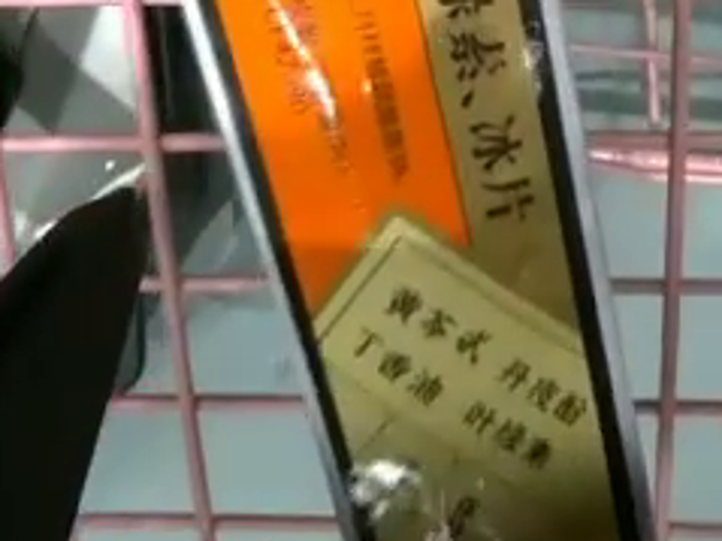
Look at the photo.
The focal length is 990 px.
Distance of the spot at pixel (x=270, y=173) from the lens?
A. 18.5 centimetres B. 9.9 centimetres C. 34.6 centimetres D. 64.9 centimetres
Answer: B
What distance is the spot at pixel (x=487, y=463) from the camera at?
A. 23.4 centimetres B. 10.8 centimetres
Answer: B
camera to the spot at pixel (x=602, y=518) distance pls
A. 11.0 centimetres B. 5.2 centimetres
Answer: A
Say the depth of the spot at pixel (x=481, y=409).
A. 75.3 centimetres B. 10.6 centimetres C. 20.3 centimetres D. 39.1 centimetres
Answer: B
